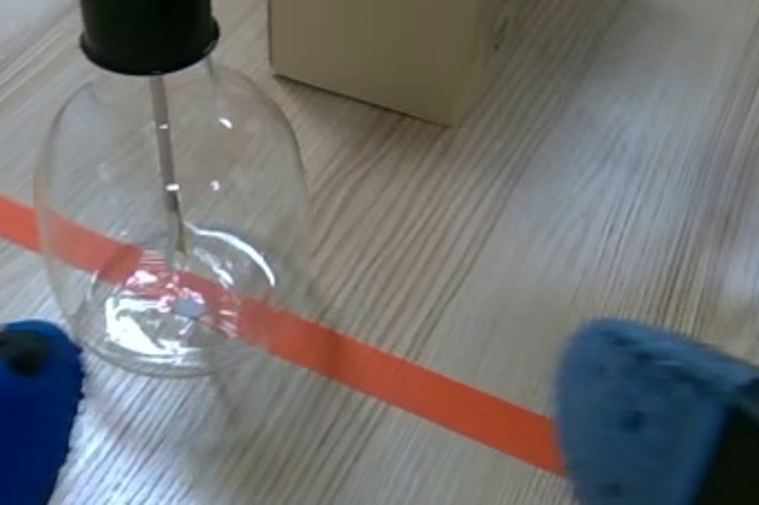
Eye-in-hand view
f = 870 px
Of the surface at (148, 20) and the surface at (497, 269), the surface at (497, 269) is lower.
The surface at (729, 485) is 17.1 cm above the table.
